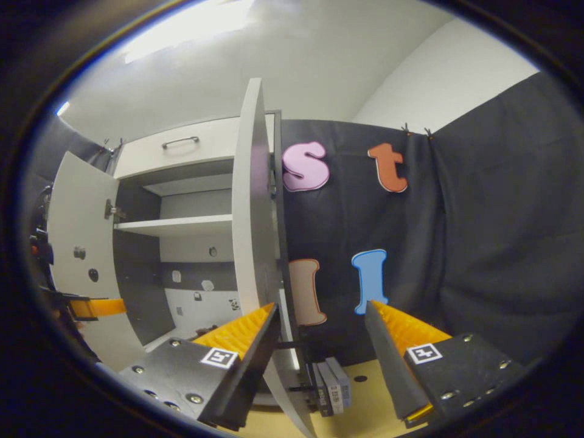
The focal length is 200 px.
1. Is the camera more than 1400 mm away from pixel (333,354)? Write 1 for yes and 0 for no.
0
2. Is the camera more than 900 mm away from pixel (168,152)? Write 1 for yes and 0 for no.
0
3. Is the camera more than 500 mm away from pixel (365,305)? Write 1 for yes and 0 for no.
1
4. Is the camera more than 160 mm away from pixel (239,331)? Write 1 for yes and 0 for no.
0
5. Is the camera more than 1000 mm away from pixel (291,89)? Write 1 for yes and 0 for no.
1
